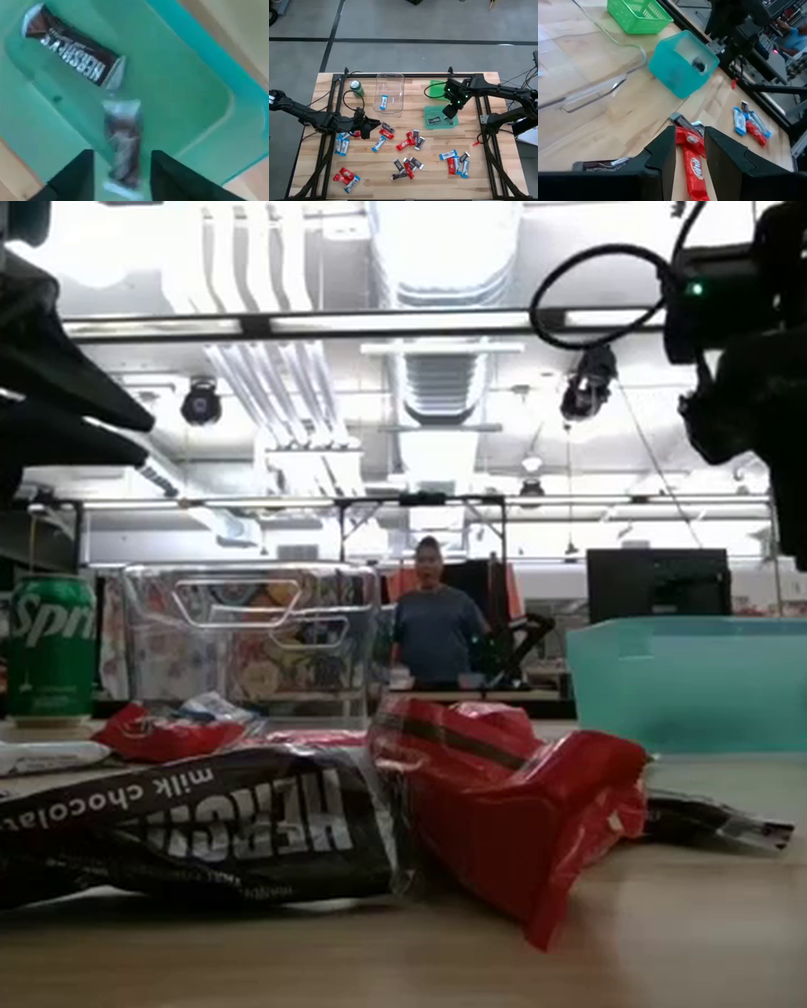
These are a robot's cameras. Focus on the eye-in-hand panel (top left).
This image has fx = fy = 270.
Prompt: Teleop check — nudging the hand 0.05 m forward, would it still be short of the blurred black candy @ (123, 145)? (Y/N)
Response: Y

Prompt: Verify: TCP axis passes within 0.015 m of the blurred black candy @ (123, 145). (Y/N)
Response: N

